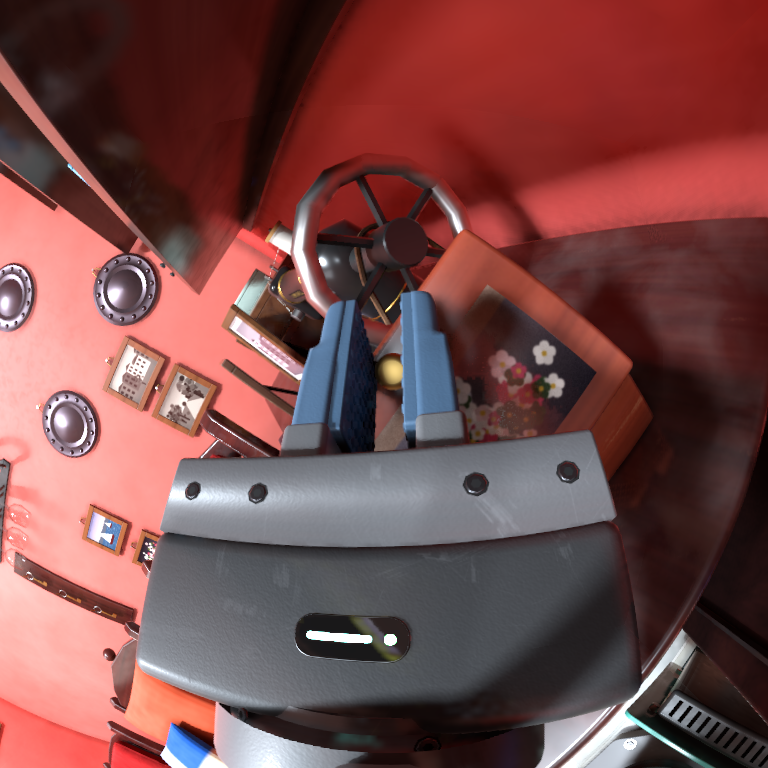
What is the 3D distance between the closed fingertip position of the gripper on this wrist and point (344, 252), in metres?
0.20

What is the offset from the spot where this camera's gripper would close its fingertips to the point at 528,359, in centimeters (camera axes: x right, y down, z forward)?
(5.7, 0.8, 0.6)

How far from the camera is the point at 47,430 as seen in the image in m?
0.79

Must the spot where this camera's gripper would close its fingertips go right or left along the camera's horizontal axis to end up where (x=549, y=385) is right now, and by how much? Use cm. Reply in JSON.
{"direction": "right", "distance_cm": 6.7}

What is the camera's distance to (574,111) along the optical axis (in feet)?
0.59

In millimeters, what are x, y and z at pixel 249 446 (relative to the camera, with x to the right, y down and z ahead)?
(-281, 131, 700)

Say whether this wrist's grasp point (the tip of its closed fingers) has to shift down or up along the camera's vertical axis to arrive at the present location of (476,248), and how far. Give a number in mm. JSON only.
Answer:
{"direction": "up", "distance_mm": 38}

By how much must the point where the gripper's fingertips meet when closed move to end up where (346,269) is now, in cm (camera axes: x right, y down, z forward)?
(-3.5, -8.4, 17.2)

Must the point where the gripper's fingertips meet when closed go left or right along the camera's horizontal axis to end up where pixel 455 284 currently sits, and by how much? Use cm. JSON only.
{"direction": "right", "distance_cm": 2.7}

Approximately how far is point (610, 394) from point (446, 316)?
80 mm

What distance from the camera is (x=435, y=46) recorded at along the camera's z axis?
0.18 meters

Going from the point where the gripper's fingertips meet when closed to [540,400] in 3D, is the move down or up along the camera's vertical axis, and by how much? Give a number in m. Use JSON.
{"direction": "down", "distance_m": 0.024}

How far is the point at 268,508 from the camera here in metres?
0.07

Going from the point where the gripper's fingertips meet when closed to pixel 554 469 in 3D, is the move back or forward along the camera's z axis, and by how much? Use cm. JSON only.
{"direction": "back", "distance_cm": 7.1}

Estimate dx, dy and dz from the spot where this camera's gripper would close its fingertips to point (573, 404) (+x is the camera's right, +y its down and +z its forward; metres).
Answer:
(0.078, 0.026, 0.005)

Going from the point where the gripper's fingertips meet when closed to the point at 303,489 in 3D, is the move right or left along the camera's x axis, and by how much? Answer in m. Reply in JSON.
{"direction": "left", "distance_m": 0.017}

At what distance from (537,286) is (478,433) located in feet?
0.21

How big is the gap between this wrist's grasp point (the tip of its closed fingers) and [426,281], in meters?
0.03

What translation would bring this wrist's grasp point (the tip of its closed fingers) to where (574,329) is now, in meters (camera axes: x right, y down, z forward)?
(0.078, -0.005, 0.002)

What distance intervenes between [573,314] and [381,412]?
91 mm
